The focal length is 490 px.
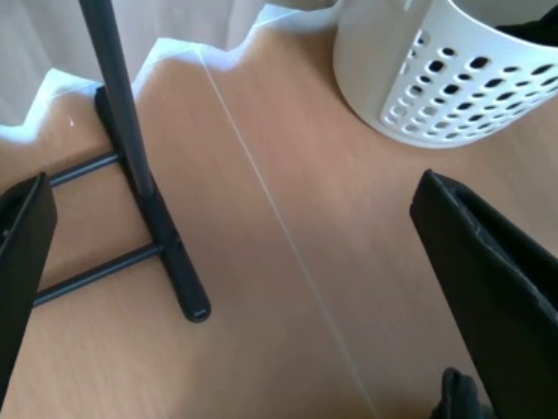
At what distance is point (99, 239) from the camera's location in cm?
72.6

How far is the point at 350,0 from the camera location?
71.8cm

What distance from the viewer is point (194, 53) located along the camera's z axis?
0.85 metres

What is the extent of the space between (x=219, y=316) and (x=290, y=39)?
19.82 inches

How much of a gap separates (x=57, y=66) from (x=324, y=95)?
450mm

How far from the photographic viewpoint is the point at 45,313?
2.234 ft

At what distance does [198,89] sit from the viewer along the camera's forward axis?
32.86 inches

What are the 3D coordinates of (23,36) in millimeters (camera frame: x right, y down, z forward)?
(-361, -246, 647)

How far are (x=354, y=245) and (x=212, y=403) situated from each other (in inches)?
12.62

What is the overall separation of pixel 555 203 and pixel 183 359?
2.124 feet

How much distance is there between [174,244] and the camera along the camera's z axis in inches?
28.29

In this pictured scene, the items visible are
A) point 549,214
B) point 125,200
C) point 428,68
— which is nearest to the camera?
point 428,68

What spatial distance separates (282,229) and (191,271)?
0.529ft

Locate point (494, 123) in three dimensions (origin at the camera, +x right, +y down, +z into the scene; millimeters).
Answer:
(302, -122, 754)

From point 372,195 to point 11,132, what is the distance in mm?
602

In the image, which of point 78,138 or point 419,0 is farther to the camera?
point 78,138

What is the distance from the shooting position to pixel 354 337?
2.463 ft

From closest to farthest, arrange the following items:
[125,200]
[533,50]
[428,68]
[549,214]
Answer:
[533,50] → [428,68] → [125,200] → [549,214]

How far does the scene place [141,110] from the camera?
0.81 metres

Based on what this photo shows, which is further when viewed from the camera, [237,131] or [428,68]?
[237,131]

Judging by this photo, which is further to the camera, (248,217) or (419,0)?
(248,217)

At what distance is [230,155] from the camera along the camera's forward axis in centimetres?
80.6

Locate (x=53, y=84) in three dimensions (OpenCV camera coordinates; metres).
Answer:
(-0.381, -0.212, 0.783)
